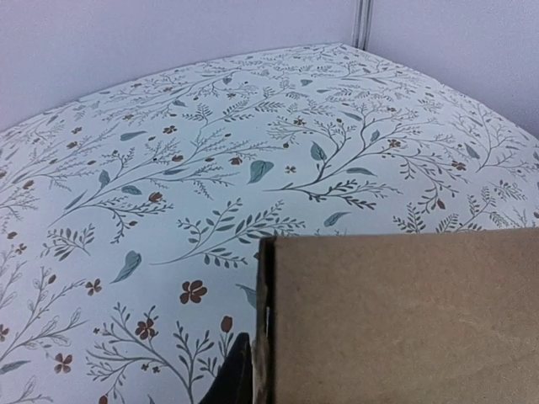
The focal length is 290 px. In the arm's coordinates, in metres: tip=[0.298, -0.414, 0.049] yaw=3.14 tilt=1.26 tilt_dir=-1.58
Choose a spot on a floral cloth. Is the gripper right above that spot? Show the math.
Floral cloth: pixel (143, 189)
Spot straight below the gripper: (265, 374)
Error right in the picture ≈ -0.104 m
Error up in the picture ≈ 0.139 m
Picture right, in the arm's axes = (cos(yaw), sin(yaw)) = (cos(3.14), sin(3.14)) = (-1.000, 0.002)
Picture up, in the arm's axes = (-sin(yaw), cos(yaw)) = (-0.002, -1.000)
Move = error right * picture right + error up * picture up = -0.104 * (-1.000, 0.002) + 0.139 * (-0.002, -1.000) = (0.104, -0.139) m
Target = tip + move = (0.298, -0.414) + (0.104, -0.139) = (0.402, -0.553) m
Distance to move = sqrt(0.104^2 + (-0.139)^2) = 0.174 m
Lined up (within 0.02 m)? 0.174 >= 0.02, so no
